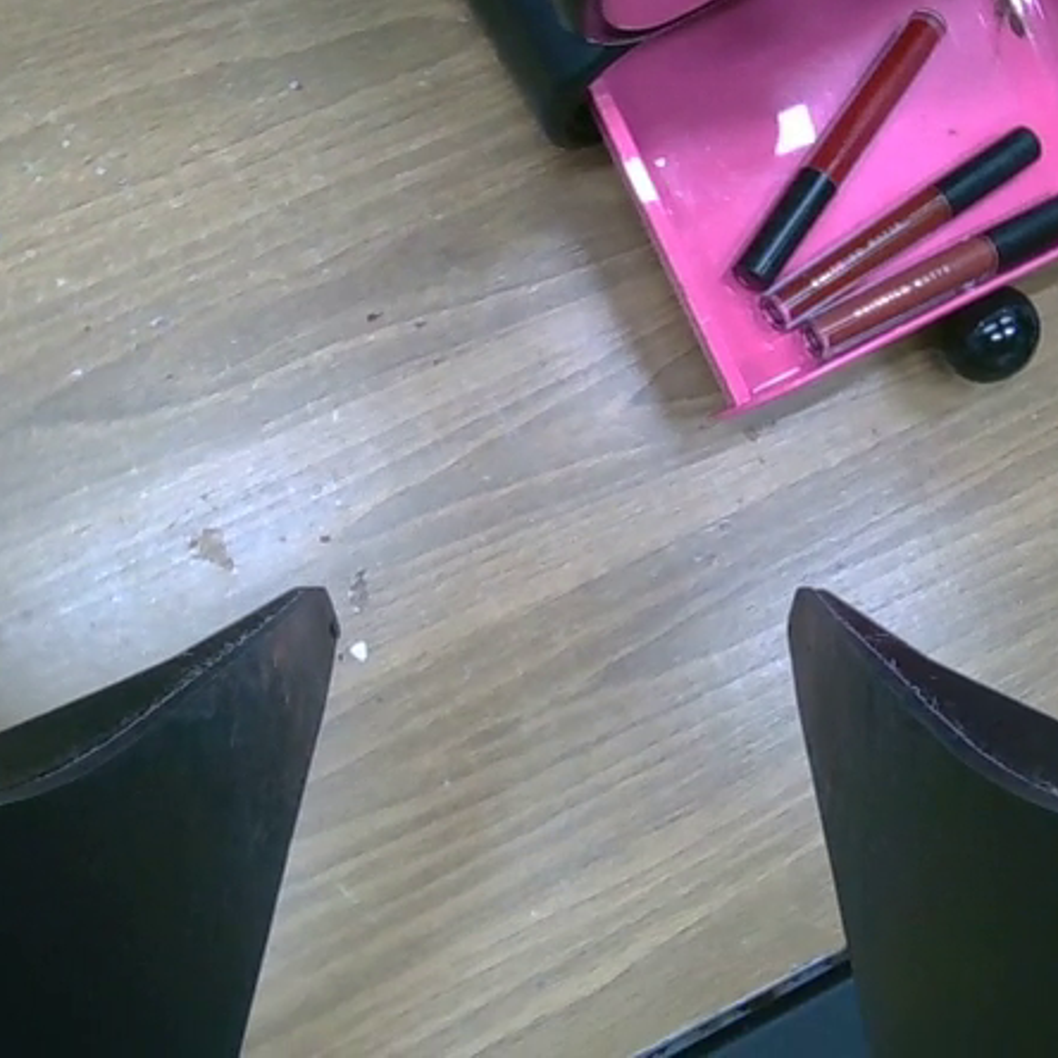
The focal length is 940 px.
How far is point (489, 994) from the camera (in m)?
0.276
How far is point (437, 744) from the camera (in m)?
0.278
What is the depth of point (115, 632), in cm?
26.8
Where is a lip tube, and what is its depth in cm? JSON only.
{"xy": [801, 296], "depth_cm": 28.5}
